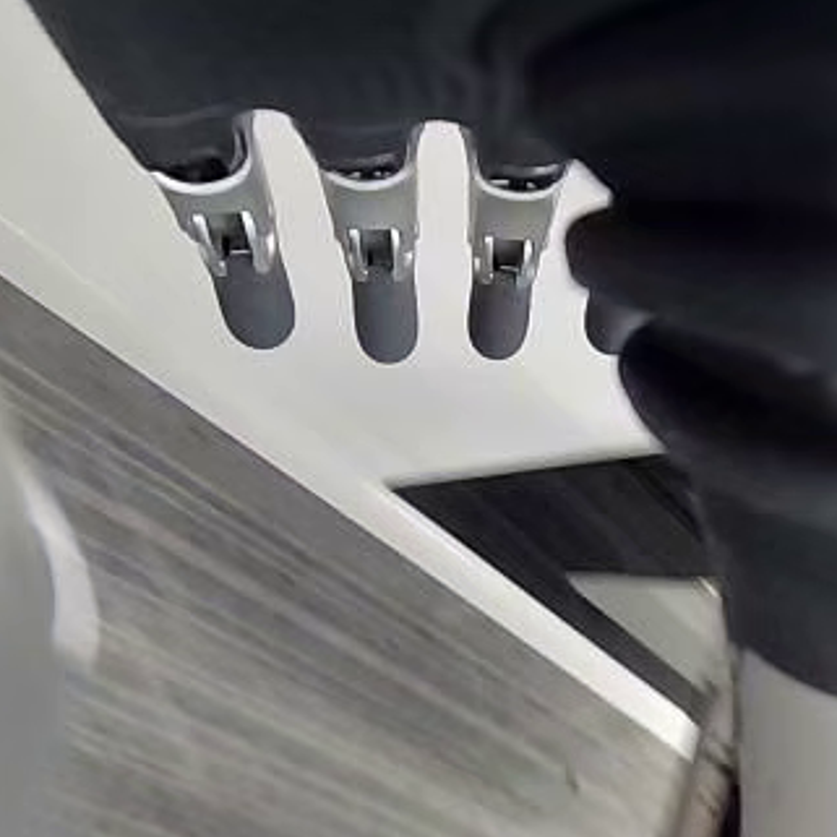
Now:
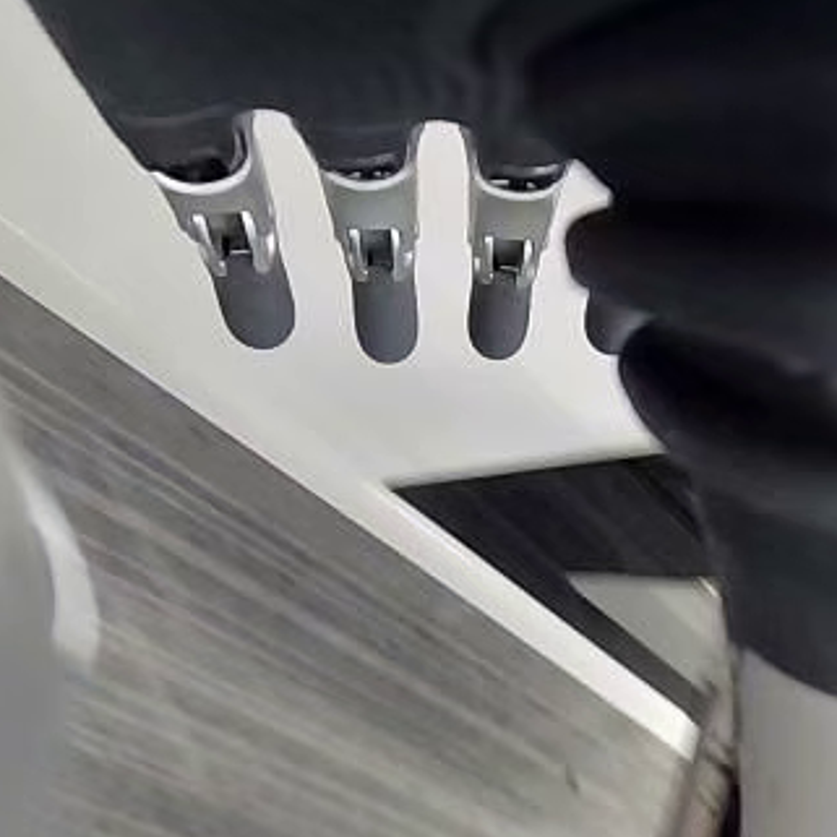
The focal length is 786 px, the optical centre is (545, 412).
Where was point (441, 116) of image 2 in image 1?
on the gripper
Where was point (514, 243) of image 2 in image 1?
on the gripper
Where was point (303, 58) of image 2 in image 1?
on the gripper
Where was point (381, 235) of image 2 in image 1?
on the gripper
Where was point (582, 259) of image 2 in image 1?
on the gripper
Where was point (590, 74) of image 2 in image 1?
on the gripper
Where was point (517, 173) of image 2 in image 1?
on the gripper
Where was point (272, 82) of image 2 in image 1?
on the gripper
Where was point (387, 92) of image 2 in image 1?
on the gripper
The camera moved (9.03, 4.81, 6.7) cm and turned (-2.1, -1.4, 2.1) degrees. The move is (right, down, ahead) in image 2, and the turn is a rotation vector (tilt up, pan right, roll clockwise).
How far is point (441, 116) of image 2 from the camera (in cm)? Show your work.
In image 1: it moves with the camera, so can't triangulate
Depth by eye ≈ 7.5 cm
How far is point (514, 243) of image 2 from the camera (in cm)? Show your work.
In image 1: it moves with the camera, so can't triangulate
Depth by eye ≈ 16.6 cm
